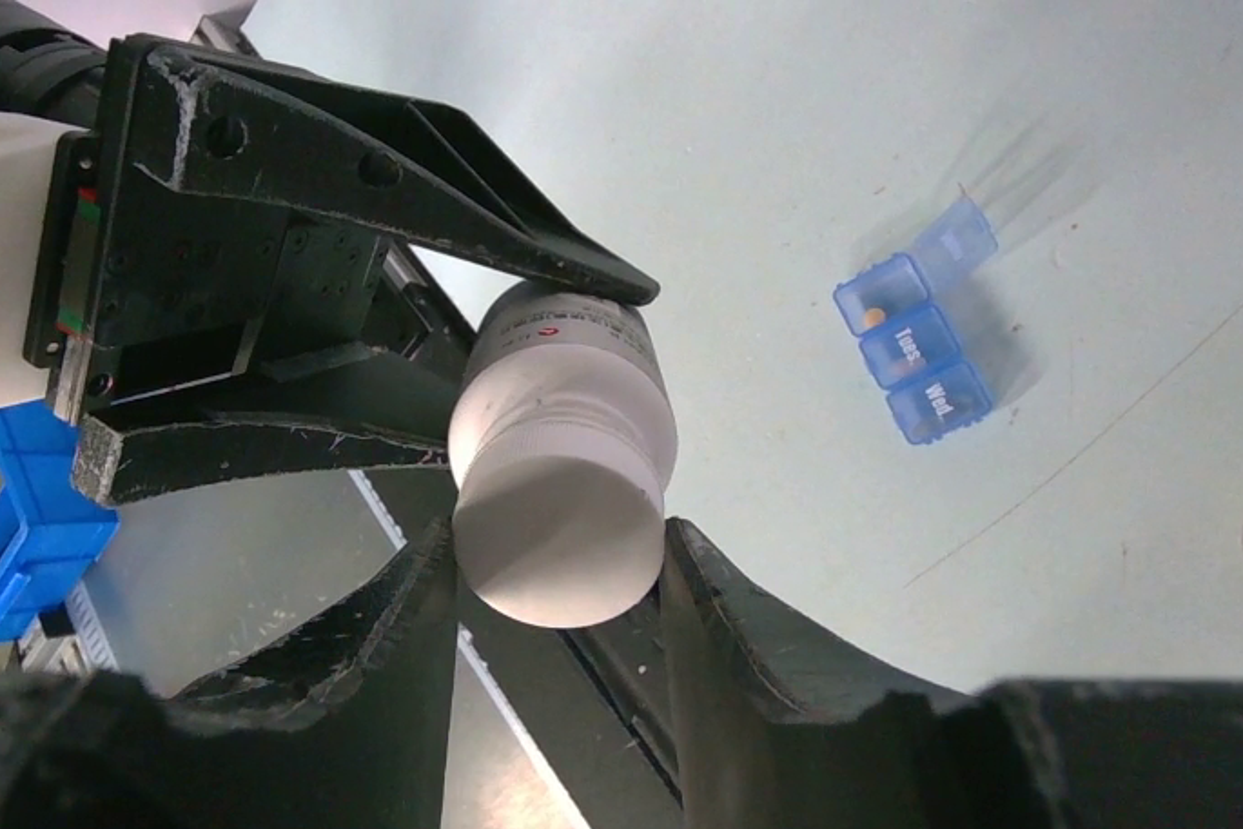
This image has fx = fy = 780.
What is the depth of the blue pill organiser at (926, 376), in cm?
35.6
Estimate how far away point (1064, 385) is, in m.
0.343
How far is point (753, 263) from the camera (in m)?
0.419
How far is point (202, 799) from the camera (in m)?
0.045
